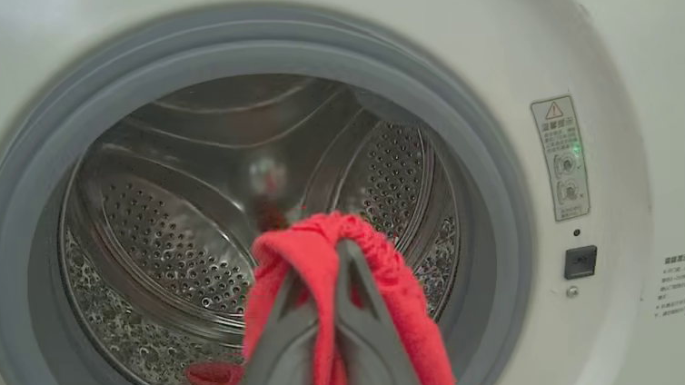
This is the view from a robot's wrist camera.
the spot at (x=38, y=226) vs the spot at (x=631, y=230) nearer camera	The spot at (x=38, y=226).
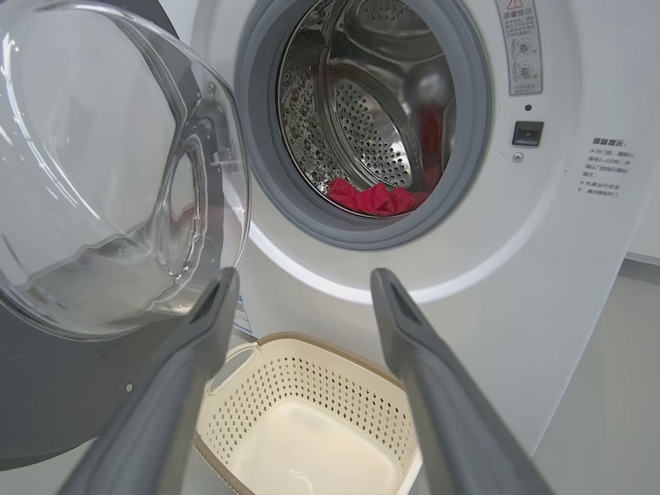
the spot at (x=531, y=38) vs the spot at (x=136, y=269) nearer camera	The spot at (x=136, y=269).
